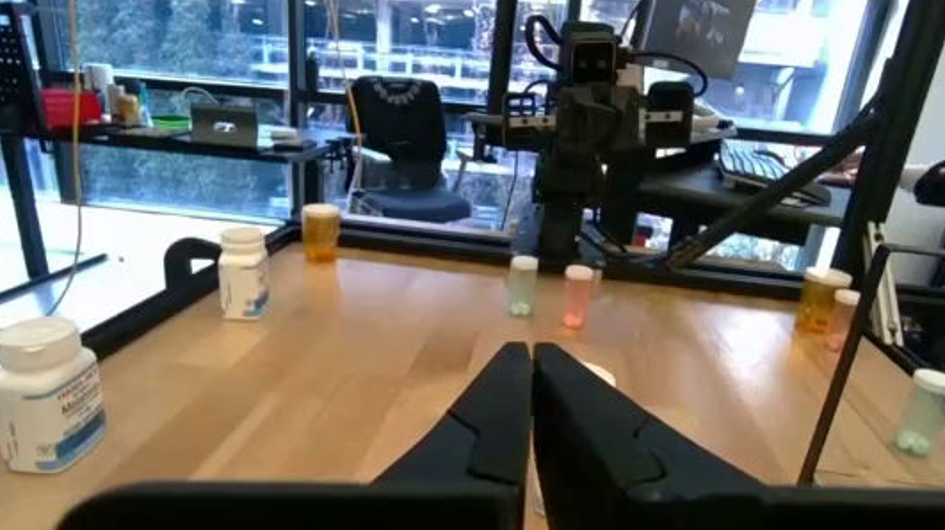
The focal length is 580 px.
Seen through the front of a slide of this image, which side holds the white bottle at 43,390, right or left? Left.
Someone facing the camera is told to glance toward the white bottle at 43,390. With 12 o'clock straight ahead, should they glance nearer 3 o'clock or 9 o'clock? 3 o'clock.
